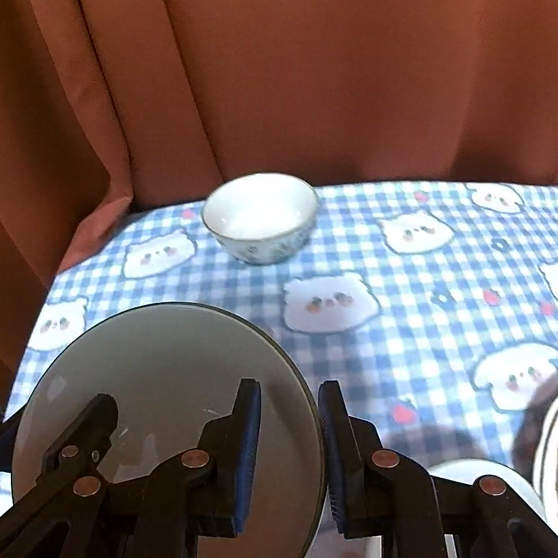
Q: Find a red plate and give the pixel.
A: There isn't a red plate in this view.
Q: Give a pixel on the table, and its distance along the optical axis in centimeters.
A: (x=490, y=277), 37.2 centimetres
Q: Give a pixel on the plain grey plate, and its distance along the optical axis in centimeters.
A: (x=153, y=403), 13.6 centimetres
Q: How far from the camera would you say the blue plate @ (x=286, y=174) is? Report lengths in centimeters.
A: There isn't a blue plate in this view.
